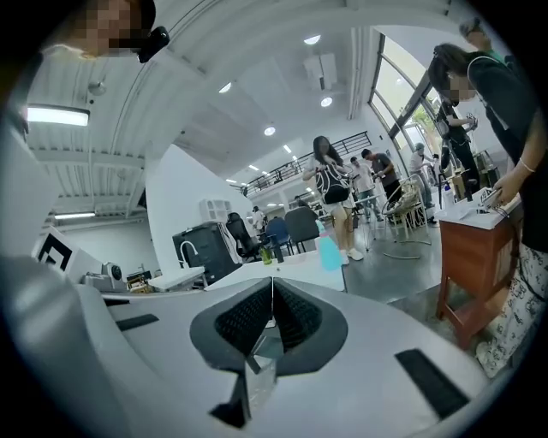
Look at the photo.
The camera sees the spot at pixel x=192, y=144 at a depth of 199 inches.
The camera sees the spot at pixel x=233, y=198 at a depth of 170 inches.
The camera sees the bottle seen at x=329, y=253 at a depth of 18 inches.
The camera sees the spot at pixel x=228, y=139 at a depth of 220 inches.
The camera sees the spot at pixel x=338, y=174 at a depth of 50 inches.
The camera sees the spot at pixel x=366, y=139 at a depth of 185 inches.
